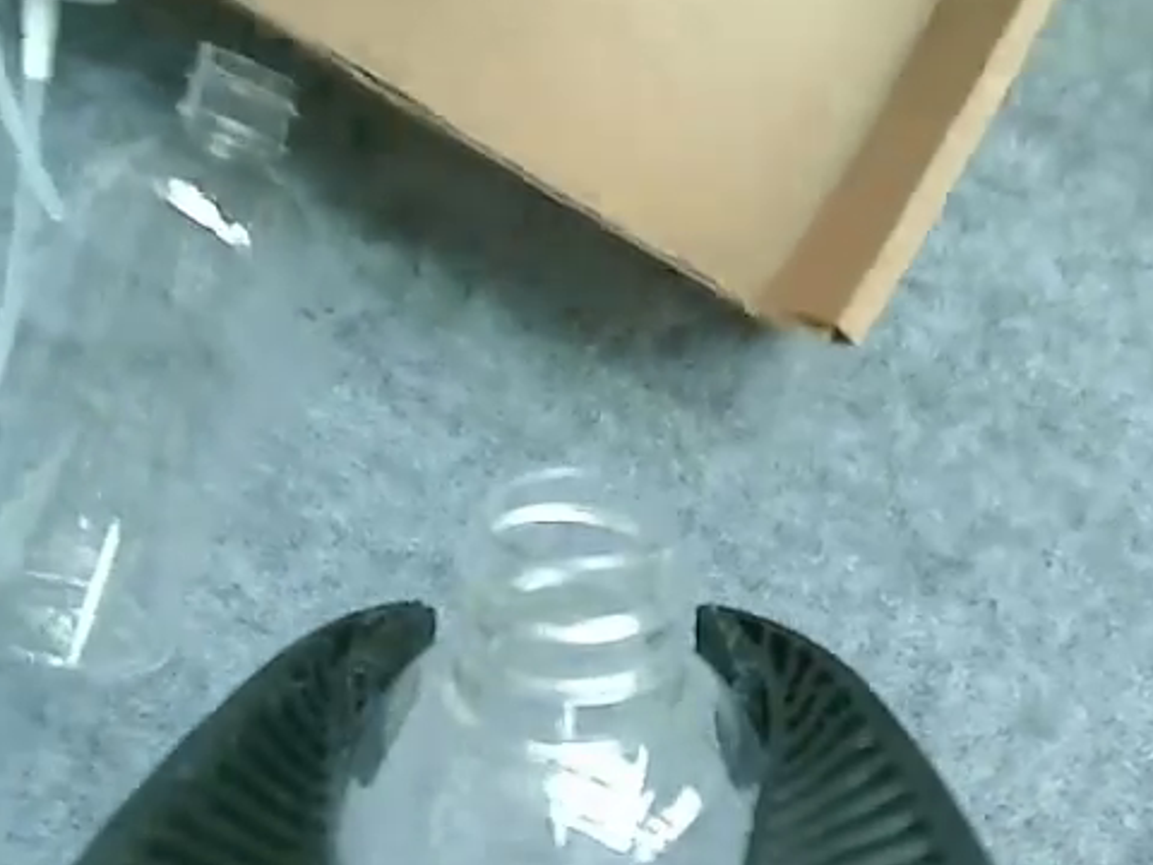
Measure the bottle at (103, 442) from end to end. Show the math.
Physical size ~ 12.9 cm
Endpoints: (43, 660), (212, 49)
Apparent size = sqrt((212 - 43)**2 + (660 - 49)**2) = 634 px
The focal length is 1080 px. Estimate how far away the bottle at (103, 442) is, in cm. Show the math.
Depth = focal length * physical size / apparent size = 1080 * 12.9 / 634 = 22.0 cm
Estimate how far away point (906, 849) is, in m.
0.084
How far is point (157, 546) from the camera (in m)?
0.225
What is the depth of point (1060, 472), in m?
0.242
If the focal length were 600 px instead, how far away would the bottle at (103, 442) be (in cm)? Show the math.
Depth = focal length * physical size / apparent size = 600 * 12.9 / 634 = 12.2 cm
